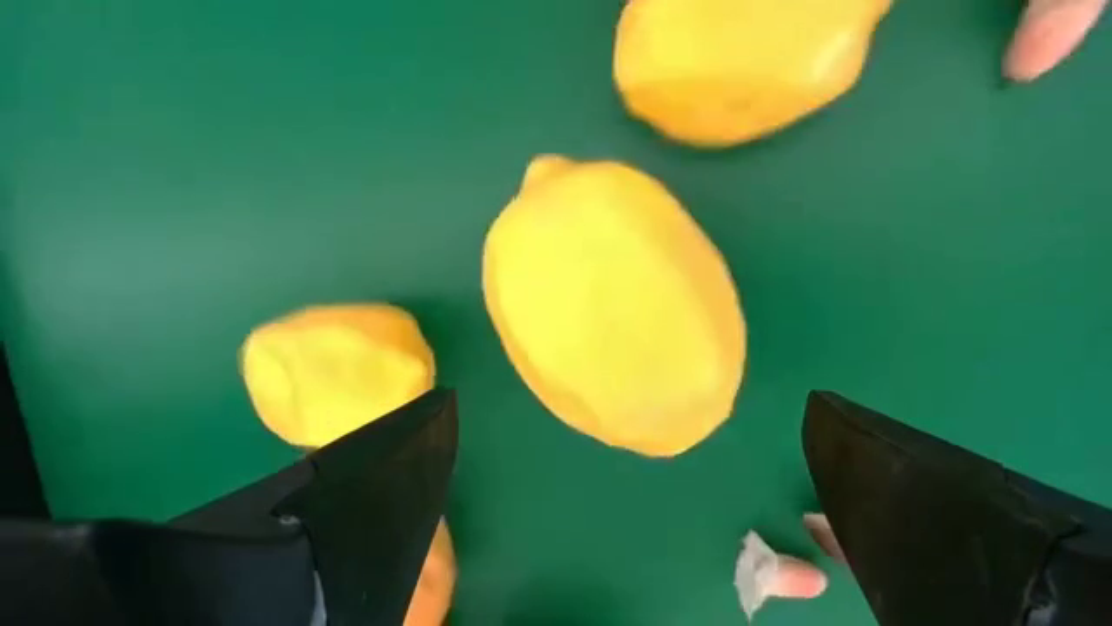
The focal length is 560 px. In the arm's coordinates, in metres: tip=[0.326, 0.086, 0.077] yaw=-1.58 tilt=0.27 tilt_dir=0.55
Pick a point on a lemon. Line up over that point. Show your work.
Lemon: pixel (612, 308)
Going straight down, the gripper lands at: (621, 378)
Gap right in the picture ~ -0.002 m
Gap up in the picture ~ 0.018 m
Picture right, in the arm's axes = (cos(yaw), sin(yaw)) = (cos(-1.58), sin(-1.58)) = (-0.009, -1.000)
Picture up, in the arm's axes = (-sin(yaw), cos(yaw)) = (1.000, -0.009)
Move = gap right * picture right + gap up * picture up = -0.002 * (-0.009, -1.000) + 0.018 * (1.000, -0.009) = (0.018, 0.002) m
Goal = tip + move = (0.326, 0.086) + (0.018, 0.002) = (0.344, 0.088) m
Length of the move = sqrt(0.018**2 + 0.002**2) = 0.018 m
Lined up to begin with (within 0.02 m)? 0.018 < 0.02, so yes
